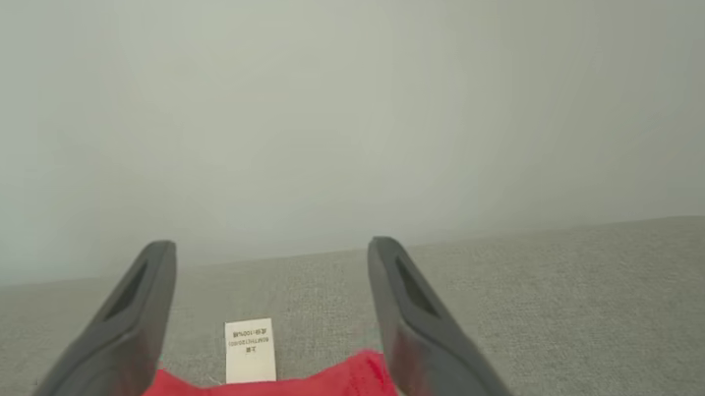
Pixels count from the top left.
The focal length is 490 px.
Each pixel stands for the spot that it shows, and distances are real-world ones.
The direct distance between the point at x=449, y=369 and the point at x=317, y=214 works out to 17.1 in.
From the lens, the point at x=537, y=259 is about 13.6 in away.
Between the point at x=449, y=369 and the point at x=317, y=214, the nearer to the camera turns out to be the point at x=449, y=369.
